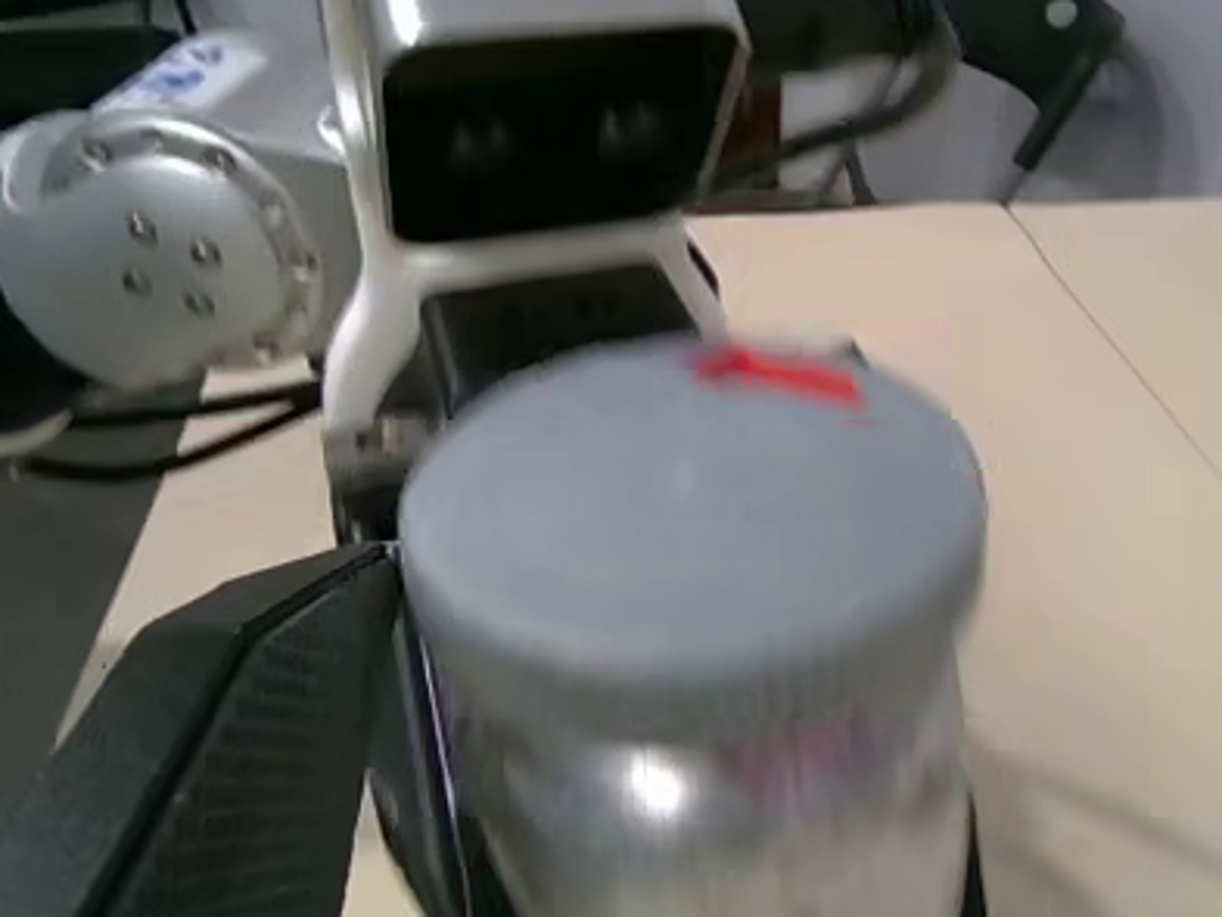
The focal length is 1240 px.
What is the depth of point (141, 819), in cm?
6.1
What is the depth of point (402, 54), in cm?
12.5
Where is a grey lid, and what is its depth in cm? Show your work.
Location: (666, 545)
Opposite edges: (399, 525), (979, 555)
Span in pixels = sqrt((979 - 399)^2 + (555 - 525)^2) = 581 px
Real span ≈ 4.5 cm
Distance = focal length * real span / span in pixels = 1240 * 4.5 / 581 = 9.6 cm
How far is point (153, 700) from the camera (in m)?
0.07
